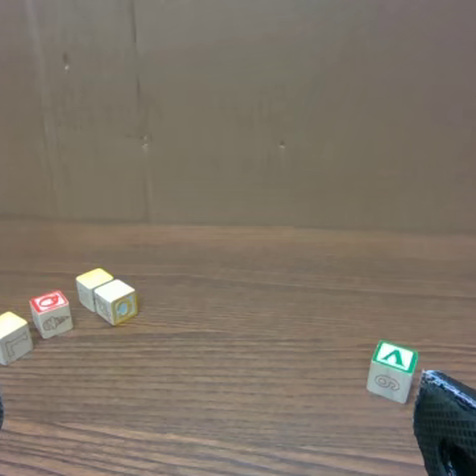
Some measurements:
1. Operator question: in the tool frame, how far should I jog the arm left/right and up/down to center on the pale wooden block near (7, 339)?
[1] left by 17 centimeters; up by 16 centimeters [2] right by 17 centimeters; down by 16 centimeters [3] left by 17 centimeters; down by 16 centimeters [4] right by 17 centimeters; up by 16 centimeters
3
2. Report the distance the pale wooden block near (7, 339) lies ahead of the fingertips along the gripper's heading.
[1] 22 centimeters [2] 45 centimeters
1
